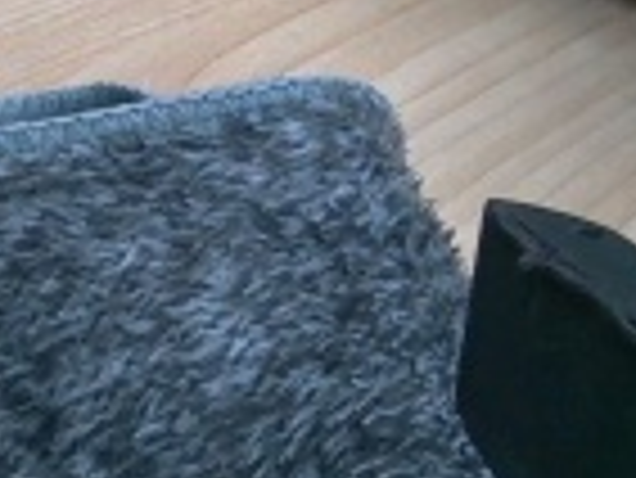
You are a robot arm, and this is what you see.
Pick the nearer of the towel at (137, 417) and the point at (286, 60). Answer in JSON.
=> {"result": "towel at (137, 417)"}
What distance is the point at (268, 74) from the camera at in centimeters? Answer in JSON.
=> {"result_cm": 20.4}
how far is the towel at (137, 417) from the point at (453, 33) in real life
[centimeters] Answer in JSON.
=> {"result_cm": 12.7}
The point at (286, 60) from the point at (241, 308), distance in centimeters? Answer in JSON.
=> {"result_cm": 8.3}
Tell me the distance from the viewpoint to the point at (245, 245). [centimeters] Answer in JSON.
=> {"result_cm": 14.4}
